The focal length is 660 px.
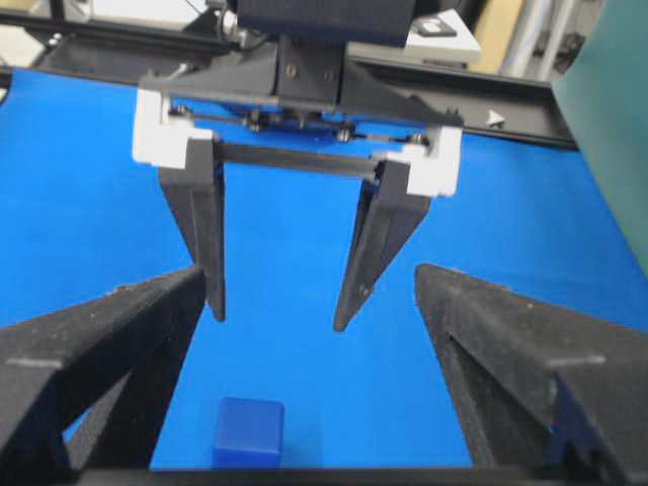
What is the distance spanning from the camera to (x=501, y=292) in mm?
129

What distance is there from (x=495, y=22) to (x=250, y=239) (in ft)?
6.102

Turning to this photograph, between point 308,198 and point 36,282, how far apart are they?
0.869ft

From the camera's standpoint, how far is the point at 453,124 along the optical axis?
271 mm

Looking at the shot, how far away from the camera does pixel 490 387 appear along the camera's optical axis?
0.418 feet

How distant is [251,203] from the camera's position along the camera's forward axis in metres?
0.636

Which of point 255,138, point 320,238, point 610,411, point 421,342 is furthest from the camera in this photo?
point 255,138

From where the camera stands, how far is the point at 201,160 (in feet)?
0.867

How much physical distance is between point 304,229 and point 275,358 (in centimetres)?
16.1

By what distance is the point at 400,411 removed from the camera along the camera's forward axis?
1.563ft

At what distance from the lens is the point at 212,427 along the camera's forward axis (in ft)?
1.440

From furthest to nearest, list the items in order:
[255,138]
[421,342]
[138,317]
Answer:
[255,138], [421,342], [138,317]

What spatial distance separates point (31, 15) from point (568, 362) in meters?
0.897

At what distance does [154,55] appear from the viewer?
830 mm

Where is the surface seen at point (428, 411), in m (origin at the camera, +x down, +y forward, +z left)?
(0.117, 0.481, -0.079)

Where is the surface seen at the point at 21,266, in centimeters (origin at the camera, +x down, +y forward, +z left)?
(1.2, 51.7, 23.5)

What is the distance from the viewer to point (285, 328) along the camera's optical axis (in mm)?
518

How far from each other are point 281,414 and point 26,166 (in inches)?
14.94

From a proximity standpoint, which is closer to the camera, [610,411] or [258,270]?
[610,411]

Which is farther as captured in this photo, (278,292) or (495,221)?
(495,221)

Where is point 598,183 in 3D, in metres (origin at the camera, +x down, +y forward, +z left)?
(-0.076, 0.743, -0.315)

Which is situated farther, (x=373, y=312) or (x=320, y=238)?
(x=320, y=238)

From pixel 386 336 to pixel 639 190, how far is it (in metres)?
0.340
